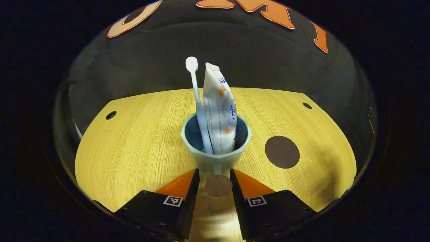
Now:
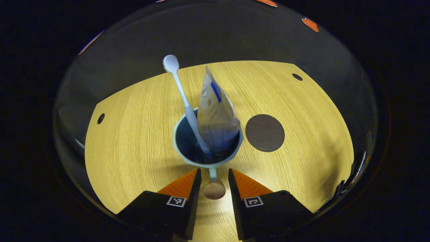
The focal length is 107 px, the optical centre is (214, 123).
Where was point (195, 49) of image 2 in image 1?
hidden
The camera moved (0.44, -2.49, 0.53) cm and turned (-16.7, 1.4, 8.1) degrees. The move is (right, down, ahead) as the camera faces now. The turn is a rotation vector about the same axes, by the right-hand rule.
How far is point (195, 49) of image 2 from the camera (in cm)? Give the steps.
In image 1: hidden, so can't triangulate
Depth by eye ≈ 28.4 cm
